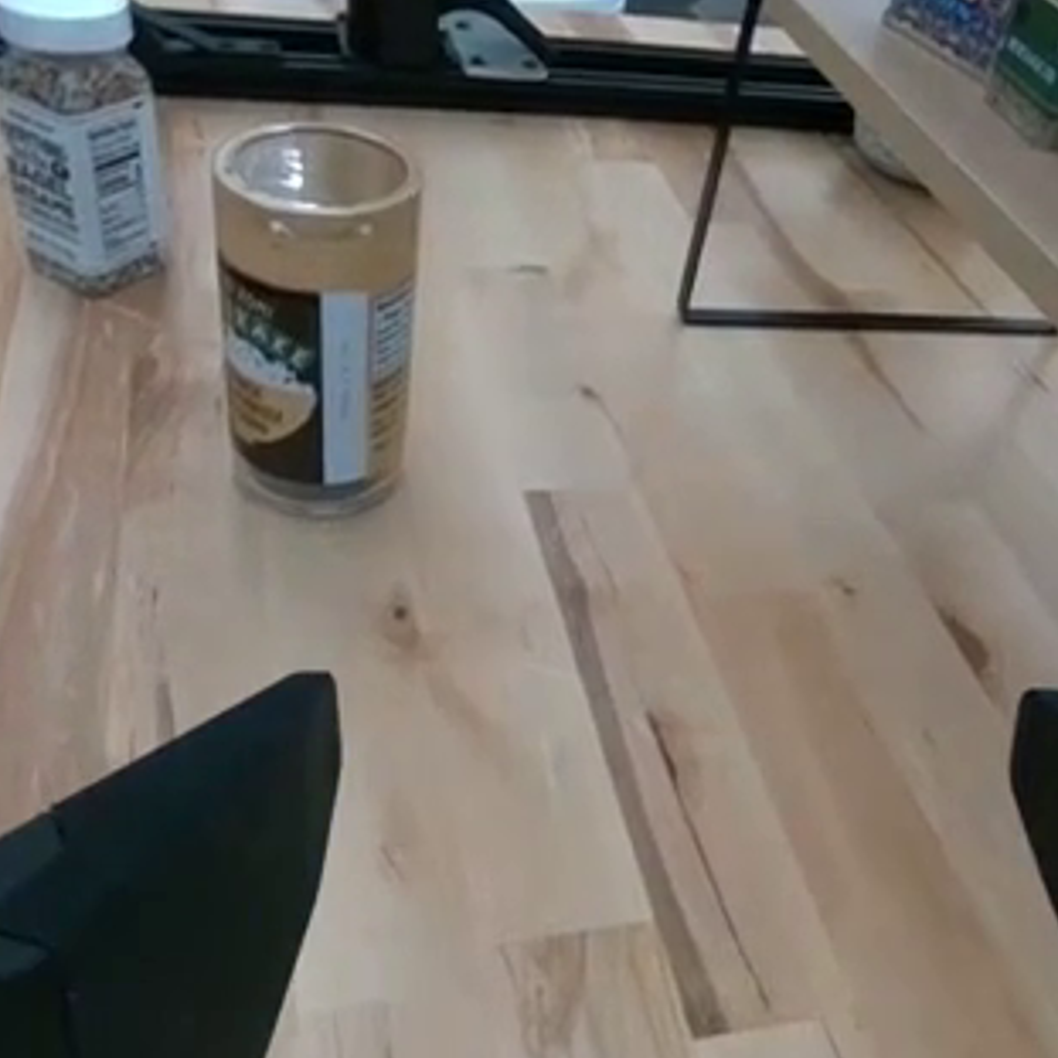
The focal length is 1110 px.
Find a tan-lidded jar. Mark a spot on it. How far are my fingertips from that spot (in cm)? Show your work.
Where the fingertips would meet: at (686, 728), depth ~ 10.9 cm
Tan-lidded jar: at (314, 182), depth ~ 32.8 cm
Forward = object depth - fingertip depth = 32.8 - 10.9 = 21.9 cm
Right of the fingertips ~ -8.9 cm
Down from the fingertips ~ -12.5 cm
Straight-line distance = sqrt(forward**2 + right**2 + down**2) = sqrt(21.9**2 + (-8.9)**2 + (-12.5)**2) = 26.7 cm
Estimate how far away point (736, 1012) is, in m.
0.267
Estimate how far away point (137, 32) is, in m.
0.573
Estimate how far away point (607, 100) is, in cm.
65.0
